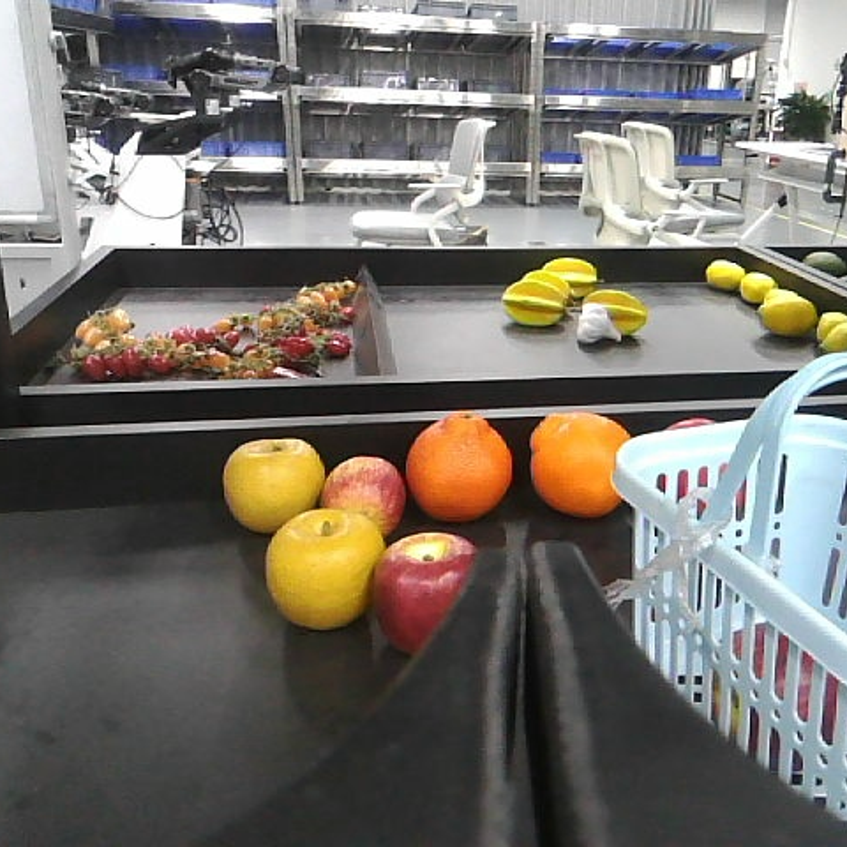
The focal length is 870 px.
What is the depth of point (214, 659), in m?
0.579
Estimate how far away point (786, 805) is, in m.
0.063
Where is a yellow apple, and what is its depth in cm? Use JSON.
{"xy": [272, 475], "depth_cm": 71.0}
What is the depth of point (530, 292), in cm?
135.8
